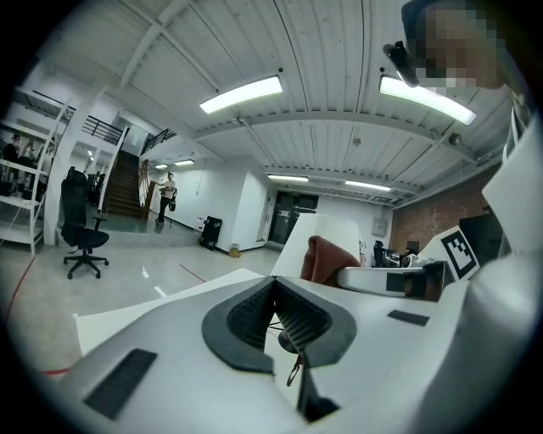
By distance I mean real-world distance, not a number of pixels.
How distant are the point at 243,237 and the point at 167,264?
7.297 feet

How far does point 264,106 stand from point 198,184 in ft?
10.981

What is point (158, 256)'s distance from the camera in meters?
1.931

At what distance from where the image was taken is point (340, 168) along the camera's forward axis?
3058mm

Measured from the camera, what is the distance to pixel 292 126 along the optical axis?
2.084m

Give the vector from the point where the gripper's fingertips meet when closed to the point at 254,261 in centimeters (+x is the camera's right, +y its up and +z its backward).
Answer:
(-47.4, -116.6, -318.5)

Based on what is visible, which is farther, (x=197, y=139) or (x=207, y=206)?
(x=207, y=206)

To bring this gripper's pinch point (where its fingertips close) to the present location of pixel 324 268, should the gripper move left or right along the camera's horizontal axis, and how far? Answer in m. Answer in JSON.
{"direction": "right", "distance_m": 0.058}

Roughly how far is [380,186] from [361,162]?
33.21 inches

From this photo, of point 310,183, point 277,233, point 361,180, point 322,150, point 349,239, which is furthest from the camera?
point 277,233

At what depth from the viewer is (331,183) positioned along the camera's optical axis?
4.006 metres

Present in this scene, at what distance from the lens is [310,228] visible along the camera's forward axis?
25.5cm

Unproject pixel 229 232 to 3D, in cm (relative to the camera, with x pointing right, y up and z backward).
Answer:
(-112.9, -44.8, -332.6)

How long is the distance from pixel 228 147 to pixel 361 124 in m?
3.072

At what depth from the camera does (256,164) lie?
3.783 m

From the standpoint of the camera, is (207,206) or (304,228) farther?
(207,206)

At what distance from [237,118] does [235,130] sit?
55.5 cm

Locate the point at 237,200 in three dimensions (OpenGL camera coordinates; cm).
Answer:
(-90.8, 42.4, -338.5)

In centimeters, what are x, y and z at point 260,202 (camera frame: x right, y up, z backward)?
(-39.0, 47.5, -431.0)

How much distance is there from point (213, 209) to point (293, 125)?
303.2cm

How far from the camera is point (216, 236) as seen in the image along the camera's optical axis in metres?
3.384

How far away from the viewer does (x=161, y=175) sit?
4.859 meters

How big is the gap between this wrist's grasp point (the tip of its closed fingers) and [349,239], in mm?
200

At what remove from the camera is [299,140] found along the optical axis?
96.14 inches

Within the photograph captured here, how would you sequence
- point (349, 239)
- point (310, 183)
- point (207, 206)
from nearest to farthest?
point (349, 239), point (207, 206), point (310, 183)

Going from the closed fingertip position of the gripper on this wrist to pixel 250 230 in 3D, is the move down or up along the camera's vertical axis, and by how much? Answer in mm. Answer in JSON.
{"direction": "down", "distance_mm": 429}
